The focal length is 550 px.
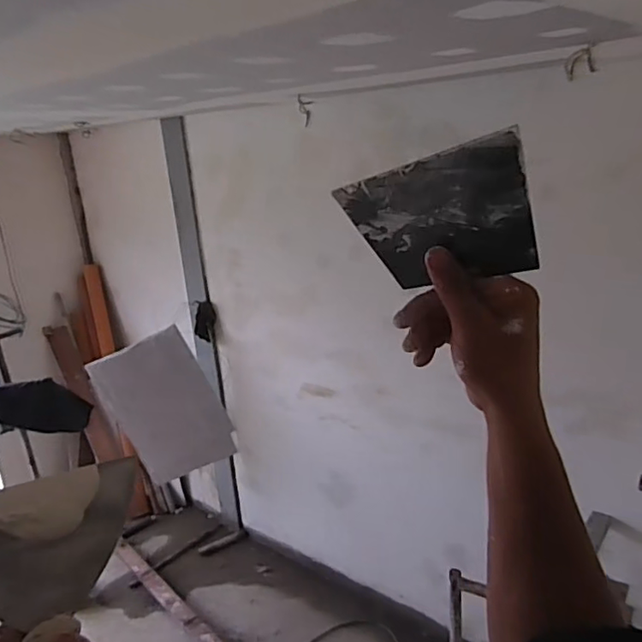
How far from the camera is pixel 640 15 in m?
1.40

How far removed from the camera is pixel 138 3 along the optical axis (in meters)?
1.51

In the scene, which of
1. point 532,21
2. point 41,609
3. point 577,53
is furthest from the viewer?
point 577,53

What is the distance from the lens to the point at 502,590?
42.2 centimetres

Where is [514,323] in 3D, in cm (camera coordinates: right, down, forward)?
(13.6, 0.2, 39.0)

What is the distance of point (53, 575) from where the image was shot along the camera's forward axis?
1.222ft

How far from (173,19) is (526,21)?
3.189 ft

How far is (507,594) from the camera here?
0.42 metres

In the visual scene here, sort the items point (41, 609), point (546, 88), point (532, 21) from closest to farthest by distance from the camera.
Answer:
1. point (41, 609)
2. point (532, 21)
3. point (546, 88)

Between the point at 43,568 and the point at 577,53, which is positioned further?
the point at 577,53

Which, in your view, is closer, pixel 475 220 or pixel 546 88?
pixel 475 220

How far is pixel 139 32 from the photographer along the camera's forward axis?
1609 mm

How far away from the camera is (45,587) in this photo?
369 millimetres

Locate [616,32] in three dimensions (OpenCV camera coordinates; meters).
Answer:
(0.772, -0.754, 1.446)

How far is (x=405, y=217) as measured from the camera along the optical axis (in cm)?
40.9

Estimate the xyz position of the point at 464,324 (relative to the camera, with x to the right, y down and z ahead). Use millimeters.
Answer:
(103, 3, 397)

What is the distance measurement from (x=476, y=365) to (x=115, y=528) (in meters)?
0.28

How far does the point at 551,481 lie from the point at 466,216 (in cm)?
19.8

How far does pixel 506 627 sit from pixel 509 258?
27.9 cm

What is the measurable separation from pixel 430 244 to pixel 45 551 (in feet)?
1.12

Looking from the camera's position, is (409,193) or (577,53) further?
(577,53)

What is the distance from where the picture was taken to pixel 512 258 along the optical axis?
378 millimetres

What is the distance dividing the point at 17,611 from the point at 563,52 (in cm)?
175.8
